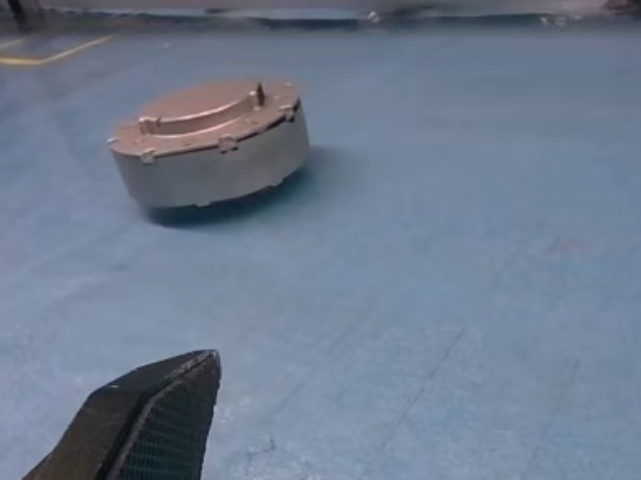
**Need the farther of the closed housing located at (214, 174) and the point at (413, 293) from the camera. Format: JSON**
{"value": "closed housing located at (214, 174)"}

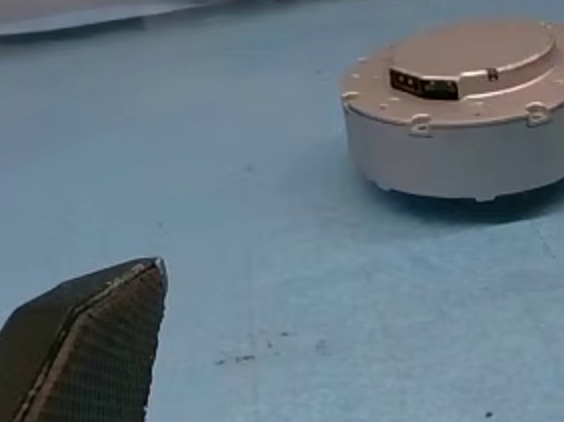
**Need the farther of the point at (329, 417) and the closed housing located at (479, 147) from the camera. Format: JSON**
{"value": "closed housing located at (479, 147)"}

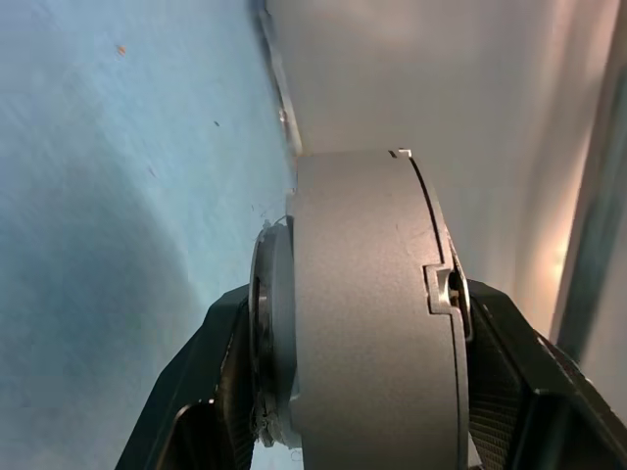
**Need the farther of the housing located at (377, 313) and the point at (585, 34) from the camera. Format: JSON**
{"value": "point at (585, 34)"}

